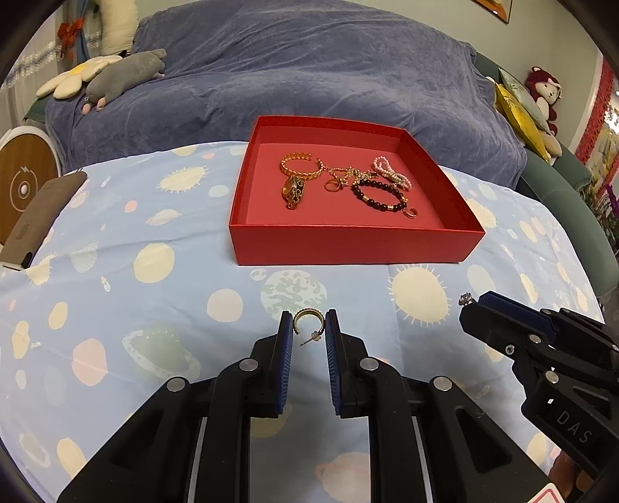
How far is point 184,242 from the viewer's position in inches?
8.27

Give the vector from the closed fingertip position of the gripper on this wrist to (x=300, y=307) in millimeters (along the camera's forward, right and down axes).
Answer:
(55, -8, 2)

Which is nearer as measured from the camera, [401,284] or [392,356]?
[392,356]

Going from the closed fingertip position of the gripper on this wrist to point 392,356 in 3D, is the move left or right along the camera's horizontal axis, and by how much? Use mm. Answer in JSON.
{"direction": "right", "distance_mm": 64}

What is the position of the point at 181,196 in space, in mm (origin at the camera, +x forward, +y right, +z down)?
(249, -154, -76)

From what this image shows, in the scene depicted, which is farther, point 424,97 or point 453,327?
point 424,97

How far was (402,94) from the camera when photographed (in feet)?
2.427

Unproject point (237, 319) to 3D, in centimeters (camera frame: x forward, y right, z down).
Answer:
(17.3, -5.6, 4.5)

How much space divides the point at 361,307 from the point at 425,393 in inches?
4.96

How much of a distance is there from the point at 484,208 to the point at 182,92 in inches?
35.87

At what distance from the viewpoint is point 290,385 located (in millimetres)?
148

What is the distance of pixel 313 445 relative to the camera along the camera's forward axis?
124 mm

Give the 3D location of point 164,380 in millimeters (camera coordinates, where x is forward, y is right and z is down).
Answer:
(134, -106, 87)

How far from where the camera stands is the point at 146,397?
0.122 metres

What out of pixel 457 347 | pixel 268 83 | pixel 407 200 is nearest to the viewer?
pixel 457 347

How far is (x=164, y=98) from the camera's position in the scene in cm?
56.4

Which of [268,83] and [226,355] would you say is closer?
[226,355]

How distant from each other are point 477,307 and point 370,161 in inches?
11.62

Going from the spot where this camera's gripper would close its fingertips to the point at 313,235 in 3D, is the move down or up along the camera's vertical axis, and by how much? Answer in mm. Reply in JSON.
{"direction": "up", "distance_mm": 53}

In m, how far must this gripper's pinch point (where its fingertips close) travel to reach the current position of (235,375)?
0.064

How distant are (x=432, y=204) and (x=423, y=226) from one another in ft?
0.168

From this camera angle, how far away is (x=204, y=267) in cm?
19.6

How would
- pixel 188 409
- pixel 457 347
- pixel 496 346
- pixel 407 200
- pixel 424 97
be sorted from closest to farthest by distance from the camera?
1. pixel 188 409
2. pixel 496 346
3. pixel 457 347
4. pixel 407 200
5. pixel 424 97

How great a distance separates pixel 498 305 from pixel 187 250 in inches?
9.88

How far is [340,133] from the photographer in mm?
339

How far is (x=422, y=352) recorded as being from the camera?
17.2 centimetres

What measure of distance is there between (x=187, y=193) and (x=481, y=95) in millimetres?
1565
